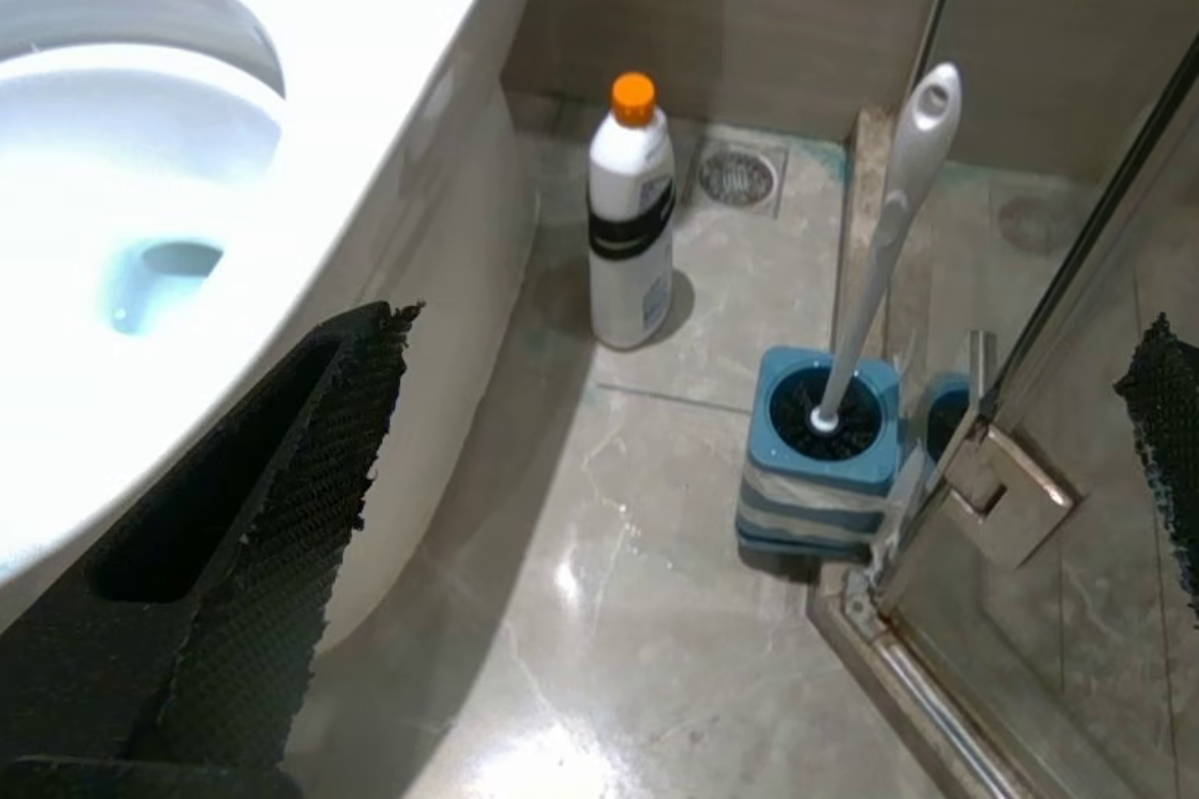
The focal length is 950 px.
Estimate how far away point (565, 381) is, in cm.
84.4
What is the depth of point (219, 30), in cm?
53.4
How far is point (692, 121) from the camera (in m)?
1.05
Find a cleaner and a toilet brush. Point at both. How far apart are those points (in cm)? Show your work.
Cleaner: at (630, 156), depth: about 69.6 cm
Toilet brush: at (826, 409), depth: about 63.6 cm
Difference across the image: about 22.7 cm
Depth difference = 69.6 - 63.6 = 6.0 cm
Total distance = sqrt(difference across the image^2 + depth difference^2) = sqrt(22.7^2 + 6.0^2) = 23.5 cm
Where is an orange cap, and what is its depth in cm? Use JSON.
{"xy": [630, 86], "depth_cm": 68.1}
